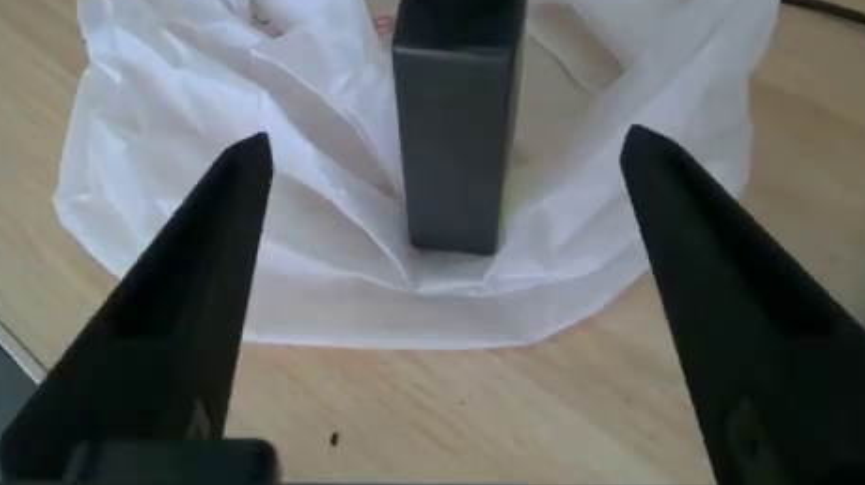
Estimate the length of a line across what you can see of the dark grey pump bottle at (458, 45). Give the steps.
Real size ≈ 3.1 cm
Endpoints: (394, 40), (521, 51)
Size in the image = √((521 - 394)² + (51 - 40)²) = 127 px
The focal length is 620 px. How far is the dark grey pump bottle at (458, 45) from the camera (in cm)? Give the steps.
Depth = focal length · real size / size in the image = 620 · 3.1 / 127 = 15.1 cm
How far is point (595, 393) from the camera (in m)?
0.22
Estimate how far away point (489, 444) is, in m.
0.21
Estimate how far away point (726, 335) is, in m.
0.09
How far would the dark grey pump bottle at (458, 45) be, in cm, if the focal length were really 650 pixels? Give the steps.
Depth = focal length · real size / size in the image = 650 · 3.1 / 127 = 15.9 cm
